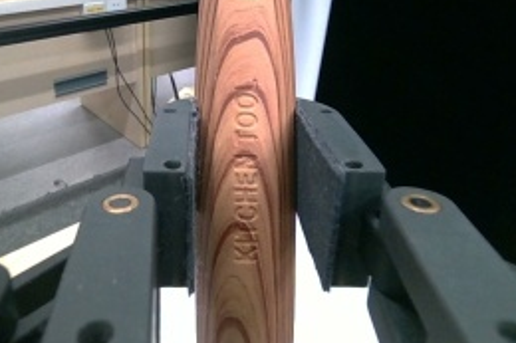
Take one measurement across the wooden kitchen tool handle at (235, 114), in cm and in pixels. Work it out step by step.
True size ~ 2.1 cm
Edge pixels: (201, 114), (292, 114)
Apparent size = 292 - 201 = 91 px
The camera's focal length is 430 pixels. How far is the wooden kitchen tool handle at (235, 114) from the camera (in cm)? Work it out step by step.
Distance = focal length * true size / apparent size = 430 * 2.1 / 91 = 9.9 cm
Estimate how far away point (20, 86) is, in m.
1.457
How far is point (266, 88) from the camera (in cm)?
9.6
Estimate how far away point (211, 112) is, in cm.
9.8
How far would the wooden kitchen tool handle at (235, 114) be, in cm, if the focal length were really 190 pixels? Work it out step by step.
Distance = focal length * true size / apparent size = 190 * 2.1 / 91 = 4.4 cm
